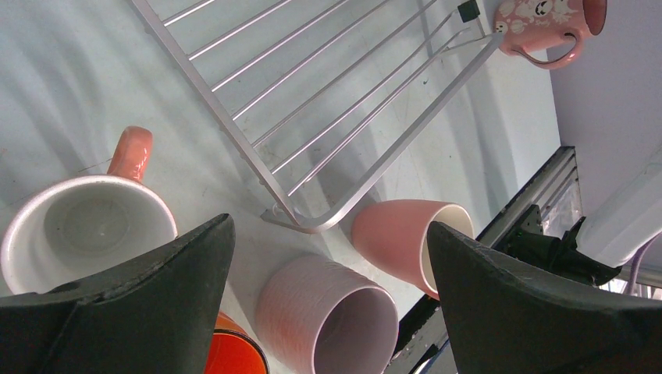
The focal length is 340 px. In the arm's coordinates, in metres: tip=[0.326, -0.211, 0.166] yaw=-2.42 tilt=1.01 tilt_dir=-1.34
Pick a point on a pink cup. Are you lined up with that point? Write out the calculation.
Pink cup: at (389, 229)
Going straight down, the gripper lands at: (218, 204)
Offset right in the picture: about 0.138 m
Offset up in the picture: about -0.027 m
Picture right, in the arm's axes = (cos(yaw), sin(yaw)) = (cos(-2.42), sin(-2.42)) = (-0.751, -0.661)
Picture up, in the arm's axes = (-sin(yaw), cos(yaw)) = (0.661, -0.751)
Move = offset right * picture right + offset up * picture up = 0.138 * (-0.751, -0.661) + (-0.027) * (0.661, -0.751) = (-0.121, -0.071) m
Target = tip + move = (0.326, -0.211) + (-0.121, -0.071) = (0.205, -0.282) m
Length of the move = sqrt((-0.121)^2 + (-0.071)^2) = 0.140 m
Lined up (within 0.02 m)? 0.140 >= 0.02, so no
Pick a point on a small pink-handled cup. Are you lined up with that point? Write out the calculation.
Small pink-handled cup: at (95, 221)
Going straight down, the gripper lands at: (218, 204)
Offset right in the picture: about -0.084 m
Offset up in the picture: about -0.006 m
Picture right, in the arm's axes = (cos(yaw), sin(yaw)) = (cos(-2.42), sin(-2.42)) = (-0.751, -0.661)
Picture up, in the arm's axes = (-sin(yaw), cos(yaw)) = (0.661, -0.751)
Move = offset right * picture right + offset up * picture up = -0.084 * (-0.751, -0.661) + (-0.006) * (0.661, -0.751) = (0.059, 0.060) m
Target = tip + move = (0.326, -0.211) + (0.059, 0.060) = (0.385, -0.151) m
Length of the move = sqrt(0.059^2 + 0.060^2) = 0.084 m
Lined up (within 0.02 m)? 0.084 >= 0.02, so no
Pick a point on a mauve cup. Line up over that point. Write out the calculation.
Mauve cup: at (327, 313)
Going straight down, the gripper lands at: (218, 204)
Offset right in the picture: about 0.050 m
Offset up in the picture: about -0.076 m
Picture right, in the arm's axes = (cos(yaw), sin(yaw)) = (cos(-2.42), sin(-2.42)) = (-0.751, -0.661)
Picture up, in the arm's axes = (-sin(yaw), cos(yaw)) = (0.661, -0.751)
Move = offset right * picture right + offset up * picture up = 0.050 * (-0.751, -0.661) + (-0.076) * (0.661, -0.751) = (-0.088, 0.024) m
Target = tip + move = (0.326, -0.211) + (-0.088, 0.024) = (0.238, -0.187) m
Length of the move = sqrt((-0.088)^2 + 0.024^2) = 0.091 m
Lined up before moving (within 0.02 m)? 0.091 >= 0.02, so no
